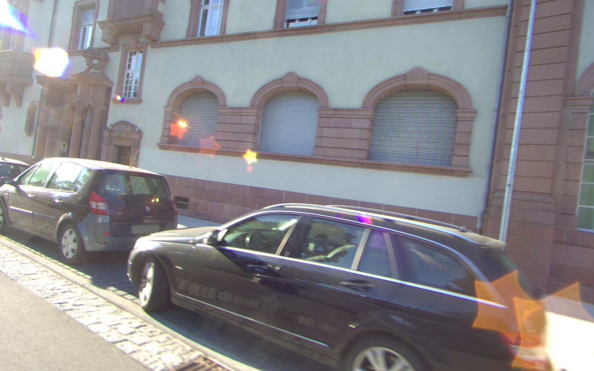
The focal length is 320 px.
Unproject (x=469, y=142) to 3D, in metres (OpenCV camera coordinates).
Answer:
(4.49, -1.09, 8.49)

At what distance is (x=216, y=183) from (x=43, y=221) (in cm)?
657

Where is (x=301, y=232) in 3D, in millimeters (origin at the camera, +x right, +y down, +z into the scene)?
(41, 409, 2899)

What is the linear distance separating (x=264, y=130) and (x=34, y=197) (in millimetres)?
7277

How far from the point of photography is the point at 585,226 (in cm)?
731

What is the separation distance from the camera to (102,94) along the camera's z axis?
573 inches

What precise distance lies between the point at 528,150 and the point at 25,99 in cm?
2285

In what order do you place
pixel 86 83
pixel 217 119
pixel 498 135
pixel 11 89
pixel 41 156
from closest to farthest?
1. pixel 498 135
2. pixel 217 119
3. pixel 86 83
4. pixel 41 156
5. pixel 11 89

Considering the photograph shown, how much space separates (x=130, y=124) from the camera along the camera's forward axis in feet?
45.5

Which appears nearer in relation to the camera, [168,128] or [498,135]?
[498,135]

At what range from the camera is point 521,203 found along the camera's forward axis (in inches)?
291

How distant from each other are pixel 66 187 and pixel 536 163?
9764mm

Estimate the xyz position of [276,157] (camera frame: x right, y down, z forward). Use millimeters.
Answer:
(-683, -884, 10805)

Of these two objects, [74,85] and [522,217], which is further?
[74,85]

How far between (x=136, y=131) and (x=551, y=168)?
1404cm

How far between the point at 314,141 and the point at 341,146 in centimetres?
117

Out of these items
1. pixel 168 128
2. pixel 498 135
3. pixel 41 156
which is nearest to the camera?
pixel 498 135

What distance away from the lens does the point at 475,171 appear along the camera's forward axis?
27.7ft

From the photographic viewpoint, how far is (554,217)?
23.3ft

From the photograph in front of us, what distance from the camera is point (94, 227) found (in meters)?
4.78

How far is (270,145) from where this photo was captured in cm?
1143

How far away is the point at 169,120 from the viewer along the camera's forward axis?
1300 cm

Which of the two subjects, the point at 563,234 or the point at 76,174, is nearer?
the point at 76,174
